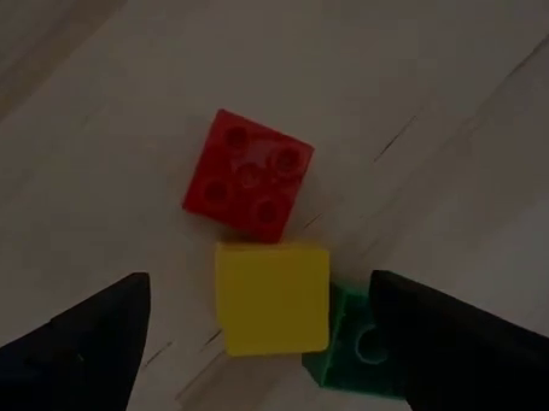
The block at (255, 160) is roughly 3 centimeters across.
